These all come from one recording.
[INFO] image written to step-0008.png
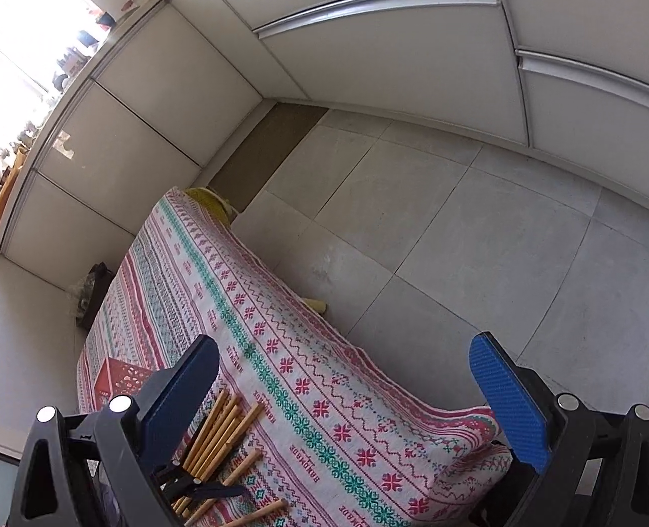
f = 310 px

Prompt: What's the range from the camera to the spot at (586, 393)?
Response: 0.329 metres.

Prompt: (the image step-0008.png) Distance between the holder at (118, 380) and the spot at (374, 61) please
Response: About 0.717 metres apart.

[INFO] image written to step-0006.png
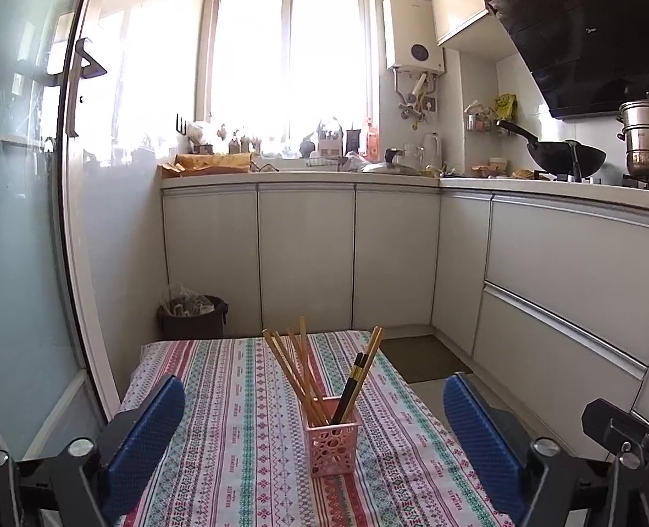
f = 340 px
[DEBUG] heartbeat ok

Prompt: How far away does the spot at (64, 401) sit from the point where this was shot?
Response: That's 0.355 metres.

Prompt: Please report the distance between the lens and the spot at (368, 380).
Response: It's about 0.703 metres away.

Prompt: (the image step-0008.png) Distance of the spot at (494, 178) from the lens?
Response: It's about 0.572 metres away.

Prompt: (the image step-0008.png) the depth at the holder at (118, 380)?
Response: It's 0.303 metres away.

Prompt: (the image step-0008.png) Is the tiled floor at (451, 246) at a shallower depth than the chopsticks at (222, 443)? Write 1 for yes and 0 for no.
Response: 0

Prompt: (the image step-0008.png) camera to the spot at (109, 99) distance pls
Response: It's roughly 0.818 metres from the lens.

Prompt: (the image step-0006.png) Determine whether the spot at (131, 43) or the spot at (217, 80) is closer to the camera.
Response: the spot at (131, 43)

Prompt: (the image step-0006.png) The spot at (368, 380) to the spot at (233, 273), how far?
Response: 0.848 metres

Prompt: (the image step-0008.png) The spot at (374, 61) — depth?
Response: 0.549 metres, roughly.

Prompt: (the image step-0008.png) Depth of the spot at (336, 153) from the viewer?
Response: 0.890 metres.

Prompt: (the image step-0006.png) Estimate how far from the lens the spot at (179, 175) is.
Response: Roughly 1.248 metres from the viewpoint.

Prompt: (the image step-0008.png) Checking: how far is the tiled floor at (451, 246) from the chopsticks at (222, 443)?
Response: Looks like 0.517 metres.

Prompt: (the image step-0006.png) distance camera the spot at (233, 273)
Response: The spot at (233, 273) sits about 1.375 metres away.

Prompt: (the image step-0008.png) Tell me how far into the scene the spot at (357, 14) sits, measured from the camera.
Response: It's 0.436 metres away.

